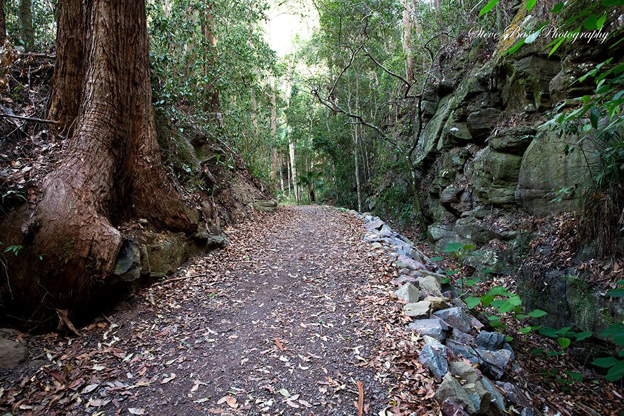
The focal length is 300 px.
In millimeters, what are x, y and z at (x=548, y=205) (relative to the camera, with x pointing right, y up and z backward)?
(4679, 48, -5922)

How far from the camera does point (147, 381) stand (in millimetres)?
2592

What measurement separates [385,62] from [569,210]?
1085 centimetres

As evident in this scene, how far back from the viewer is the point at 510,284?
243 inches

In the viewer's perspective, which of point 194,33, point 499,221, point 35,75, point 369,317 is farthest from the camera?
point 194,33

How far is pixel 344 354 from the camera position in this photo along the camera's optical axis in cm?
297

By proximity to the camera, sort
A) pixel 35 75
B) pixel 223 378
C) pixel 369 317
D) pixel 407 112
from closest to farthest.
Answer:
1. pixel 223 378
2. pixel 369 317
3. pixel 35 75
4. pixel 407 112

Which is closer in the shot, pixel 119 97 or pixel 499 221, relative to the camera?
pixel 119 97

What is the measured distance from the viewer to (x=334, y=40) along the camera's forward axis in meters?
13.2

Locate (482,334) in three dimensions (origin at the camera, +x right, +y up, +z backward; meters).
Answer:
(2.31, -1.71, -4.06)

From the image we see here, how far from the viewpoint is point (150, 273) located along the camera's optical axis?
12.9ft

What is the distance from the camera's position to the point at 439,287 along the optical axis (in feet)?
15.3

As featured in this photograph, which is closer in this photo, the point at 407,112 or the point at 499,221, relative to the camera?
the point at 499,221

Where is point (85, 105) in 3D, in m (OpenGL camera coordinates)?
(-2.85, 1.29, -3.77)

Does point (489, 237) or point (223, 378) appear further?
point (489, 237)

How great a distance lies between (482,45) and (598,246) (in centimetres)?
710

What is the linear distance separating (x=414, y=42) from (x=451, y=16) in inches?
56.5

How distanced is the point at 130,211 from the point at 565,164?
738 centimetres

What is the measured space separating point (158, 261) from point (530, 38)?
4.57m

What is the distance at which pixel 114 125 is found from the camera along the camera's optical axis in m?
3.93

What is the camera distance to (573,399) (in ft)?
12.5

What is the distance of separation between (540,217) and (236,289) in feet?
20.0

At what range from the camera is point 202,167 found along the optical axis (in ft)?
22.7
